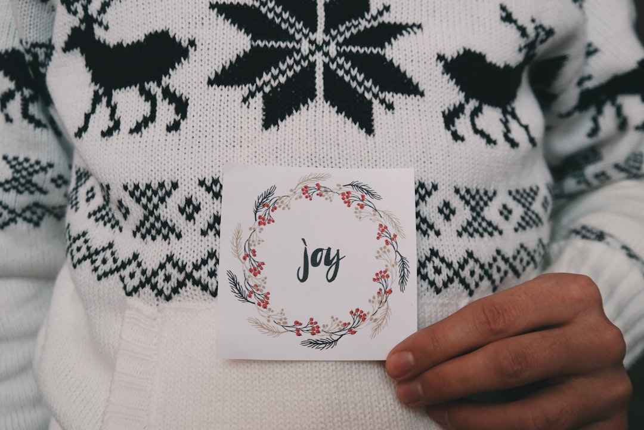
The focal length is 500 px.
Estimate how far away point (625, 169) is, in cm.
38.8
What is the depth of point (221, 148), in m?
0.268
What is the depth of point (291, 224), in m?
0.261
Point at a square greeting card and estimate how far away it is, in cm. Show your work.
Pixel: (315, 263)
Opposite edges: (218, 307), (413, 218)
Apparent span = sqrt((413 - 218)^2 + (307 - 218)^2) = 214 px
Actual span ≈ 11.2 cm
Depth = focal length * actual span / apparent span = 500 * 11.2 / 214 = 26.2 cm
